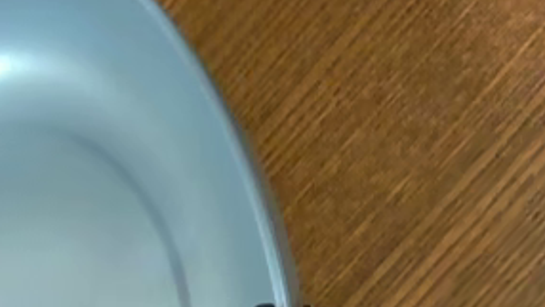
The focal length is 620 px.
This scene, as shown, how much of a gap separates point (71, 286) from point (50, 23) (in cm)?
7.1

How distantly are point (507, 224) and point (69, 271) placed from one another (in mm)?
112

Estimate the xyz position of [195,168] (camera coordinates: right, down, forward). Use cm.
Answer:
(-1.9, 0.4, 15.7)

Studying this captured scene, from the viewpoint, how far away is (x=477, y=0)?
14.8 cm

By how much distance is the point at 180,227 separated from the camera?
0.160m

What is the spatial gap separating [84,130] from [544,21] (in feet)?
0.403

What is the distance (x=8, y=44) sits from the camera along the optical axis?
17.8 centimetres

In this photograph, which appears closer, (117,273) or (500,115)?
(500,115)

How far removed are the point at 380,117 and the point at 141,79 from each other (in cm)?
6.2

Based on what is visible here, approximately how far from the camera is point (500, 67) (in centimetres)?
14.5

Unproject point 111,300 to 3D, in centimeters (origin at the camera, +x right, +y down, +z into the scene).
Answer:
(-4.1, 3.7, 16.5)

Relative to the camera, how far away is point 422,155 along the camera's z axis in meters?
0.147

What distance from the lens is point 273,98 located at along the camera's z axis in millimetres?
161

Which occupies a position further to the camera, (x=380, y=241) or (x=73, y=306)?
(x=73, y=306)

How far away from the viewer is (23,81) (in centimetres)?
17.9

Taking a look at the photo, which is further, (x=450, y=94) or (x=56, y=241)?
(x=56, y=241)

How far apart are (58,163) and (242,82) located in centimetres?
5.7

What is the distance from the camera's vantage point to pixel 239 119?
16.4 centimetres

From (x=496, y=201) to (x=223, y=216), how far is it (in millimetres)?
64

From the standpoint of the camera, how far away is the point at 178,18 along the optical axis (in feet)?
0.572

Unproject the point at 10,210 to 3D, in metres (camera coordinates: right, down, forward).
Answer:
(-0.073, 0.016, 0.178)
